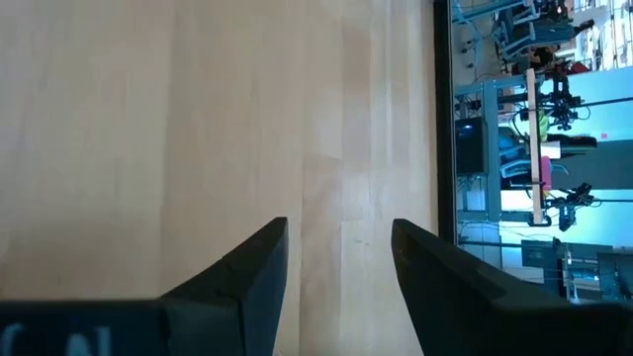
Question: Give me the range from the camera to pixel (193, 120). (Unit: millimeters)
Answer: 154

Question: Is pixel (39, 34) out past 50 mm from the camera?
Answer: Yes.

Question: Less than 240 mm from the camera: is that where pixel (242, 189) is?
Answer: Yes.

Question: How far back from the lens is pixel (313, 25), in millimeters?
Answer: 233

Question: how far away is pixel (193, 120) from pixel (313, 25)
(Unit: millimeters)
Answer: 128

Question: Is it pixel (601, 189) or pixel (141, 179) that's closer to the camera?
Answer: pixel (141, 179)

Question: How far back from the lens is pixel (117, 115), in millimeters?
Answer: 127

